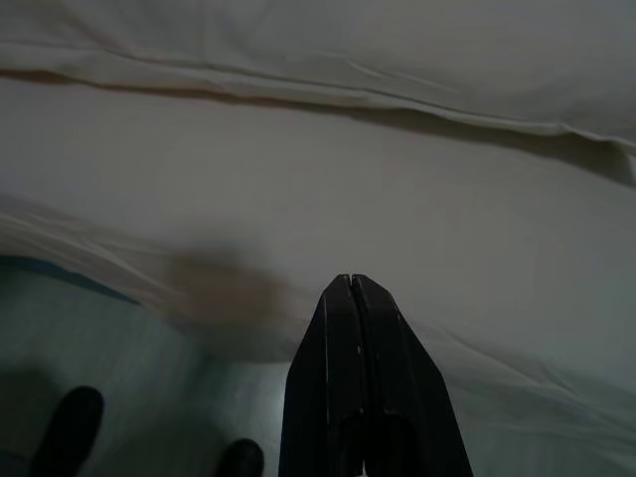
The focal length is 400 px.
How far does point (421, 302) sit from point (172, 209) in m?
0.18

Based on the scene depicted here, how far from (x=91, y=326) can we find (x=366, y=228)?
0.57 meters

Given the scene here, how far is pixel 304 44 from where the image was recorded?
0.24 metres

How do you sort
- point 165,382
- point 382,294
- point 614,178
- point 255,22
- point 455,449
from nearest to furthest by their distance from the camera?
1. point 455,449
2. point 382,294
3. point 255,22
4. point 614,178
5. point 165,382

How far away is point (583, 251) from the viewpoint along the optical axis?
307mm

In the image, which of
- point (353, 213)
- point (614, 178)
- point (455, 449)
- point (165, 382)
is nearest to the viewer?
point (455, 449)

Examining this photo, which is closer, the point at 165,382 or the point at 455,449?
the point at 455,449

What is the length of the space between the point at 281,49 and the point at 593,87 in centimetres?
18.9

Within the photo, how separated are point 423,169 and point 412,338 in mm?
233

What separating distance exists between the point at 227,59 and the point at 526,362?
281 mm

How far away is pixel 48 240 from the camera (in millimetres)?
287

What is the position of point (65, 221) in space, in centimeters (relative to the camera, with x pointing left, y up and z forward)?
(17.0, 0.9, 27.2)

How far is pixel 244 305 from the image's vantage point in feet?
0.94

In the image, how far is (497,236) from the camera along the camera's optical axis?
297 mm

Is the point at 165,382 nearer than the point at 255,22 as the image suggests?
No

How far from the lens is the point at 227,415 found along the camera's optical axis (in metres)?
0.64

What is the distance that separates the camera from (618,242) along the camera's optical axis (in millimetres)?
314

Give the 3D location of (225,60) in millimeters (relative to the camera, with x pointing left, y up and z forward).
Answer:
(58, 108, 251)

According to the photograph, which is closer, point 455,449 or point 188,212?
point 455,449

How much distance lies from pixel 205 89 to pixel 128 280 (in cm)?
15.0

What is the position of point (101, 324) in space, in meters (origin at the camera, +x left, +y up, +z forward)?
(0.351, -0.146, 0.658)

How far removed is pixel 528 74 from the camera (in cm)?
24.3

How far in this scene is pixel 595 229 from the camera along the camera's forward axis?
0.32 metres
